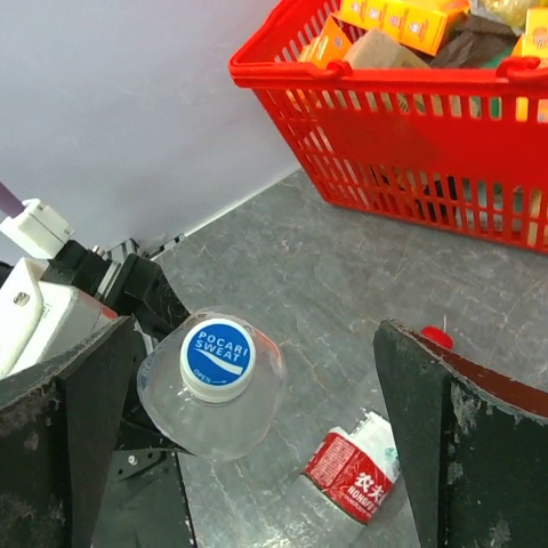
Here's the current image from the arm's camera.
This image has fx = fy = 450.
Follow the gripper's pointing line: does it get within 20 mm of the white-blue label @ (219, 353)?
no
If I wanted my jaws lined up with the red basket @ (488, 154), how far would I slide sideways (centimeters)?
right 20.2 cm
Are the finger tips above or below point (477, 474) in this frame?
above
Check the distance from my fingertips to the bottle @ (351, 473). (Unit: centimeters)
~27.1 cm
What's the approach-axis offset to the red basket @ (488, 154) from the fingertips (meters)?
~0.240 m
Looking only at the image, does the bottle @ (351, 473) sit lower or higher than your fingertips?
lower
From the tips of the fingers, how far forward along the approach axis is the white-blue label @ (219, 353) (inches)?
~0.3 in
